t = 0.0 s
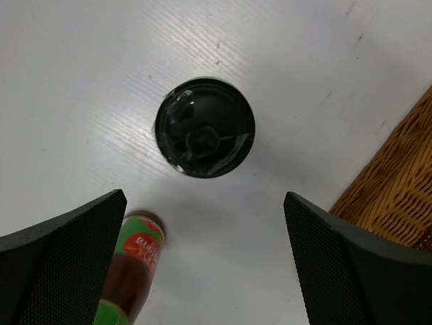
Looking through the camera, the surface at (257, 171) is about 11.3 inches away.
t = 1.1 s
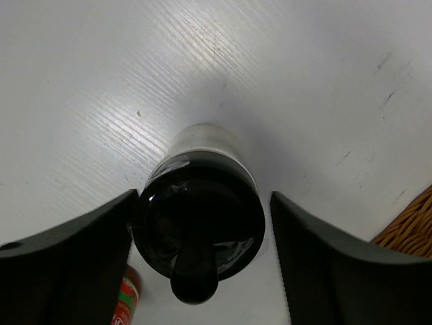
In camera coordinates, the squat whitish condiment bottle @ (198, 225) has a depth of 4.6 inches.
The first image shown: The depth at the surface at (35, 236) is 3.3 inches.
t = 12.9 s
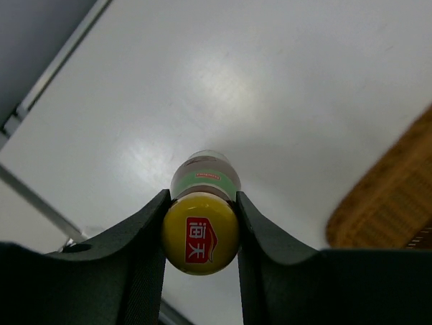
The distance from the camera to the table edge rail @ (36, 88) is 14.8 inches.
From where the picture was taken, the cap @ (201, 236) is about 4.2 inches away.
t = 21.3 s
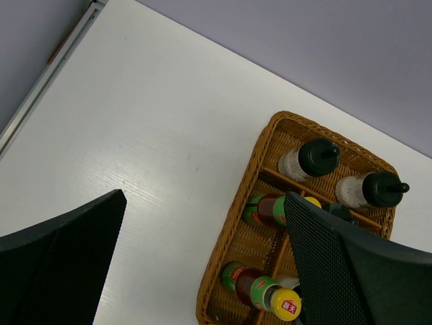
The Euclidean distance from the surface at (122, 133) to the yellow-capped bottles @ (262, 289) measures 13.5 inches.
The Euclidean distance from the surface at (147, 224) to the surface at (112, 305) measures 5.3 inches.
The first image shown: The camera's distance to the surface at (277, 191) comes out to 11.5 inches.
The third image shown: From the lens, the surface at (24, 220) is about 14.8 inches away.
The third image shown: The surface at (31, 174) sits 14.8 inches from the camera.
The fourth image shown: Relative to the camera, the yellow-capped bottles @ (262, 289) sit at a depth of 13.6 inches.
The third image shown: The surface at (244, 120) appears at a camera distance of 14.4 inches.
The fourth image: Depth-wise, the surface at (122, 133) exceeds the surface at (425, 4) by 5.1 inches.
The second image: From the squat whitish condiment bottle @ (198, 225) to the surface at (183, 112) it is 4.8 inches.
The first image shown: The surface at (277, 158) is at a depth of 11.2 inches.
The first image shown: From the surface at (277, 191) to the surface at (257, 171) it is 1.2 inches.
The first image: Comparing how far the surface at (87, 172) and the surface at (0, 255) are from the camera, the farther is the surface at (87, 172).
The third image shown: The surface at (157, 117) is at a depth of 14.4 inches.
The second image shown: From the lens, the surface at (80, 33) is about 8.0 inches away.
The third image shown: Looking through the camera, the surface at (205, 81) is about 14.2 inches away.
